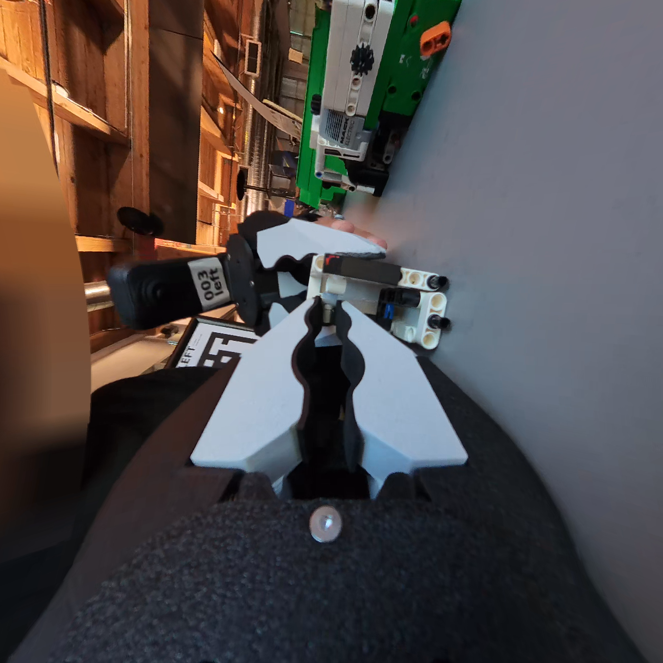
<question>what depth is the surface at (527,143) at
Roughly is fine. Tell me briefly.</question>
<answer>Close to 8 centimetres.</answer>
<question>what depth is the surface at (303,298) at
Roughly is fine. Tell me briefly.</question>
<answer>Close to 21 centimetres.</answer>
<question>what depth is the surface at (182,159) at
Roughly is fine. Tell me briefly.</question>
<answer>Close to 369 centimetres.</answer>
<question>what depth is the surface at (92,519) at
Roughly is fine. Tell me briefly.</question>
<answer>Close to 21 centimetres.</answer>
<question>what depth is the surface at (510,373) at
Roughly is fine. Tell me briefly.</question>
<answer>Close to 8 centimetres.</answer>
